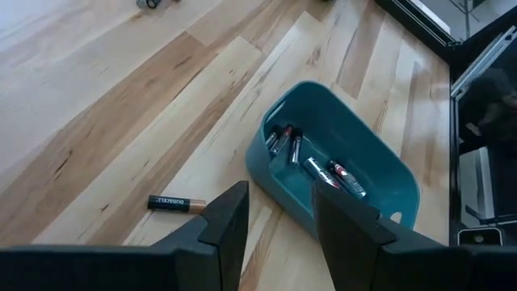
[request] Moving sideways, through which edge could the battery at (347, 178) leave the frame only after the longer trip: left or right?
[reply] left
[request] Were the battery at (347, 178) exchanged with an item placed at the very middle of the picture, in which direction, left or right, would the item be carried?
[reply] right
